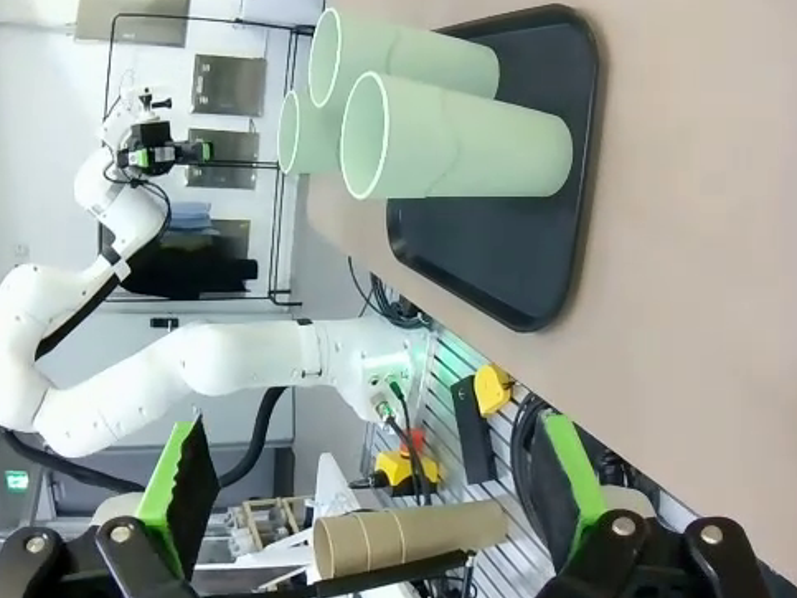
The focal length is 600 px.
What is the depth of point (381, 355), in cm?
96.6
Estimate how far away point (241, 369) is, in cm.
88.3
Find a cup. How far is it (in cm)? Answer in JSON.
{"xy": [416, 141], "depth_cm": 37.1}
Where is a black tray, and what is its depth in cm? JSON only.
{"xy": [505, 253], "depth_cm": 51.4}
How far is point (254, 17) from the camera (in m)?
3.865
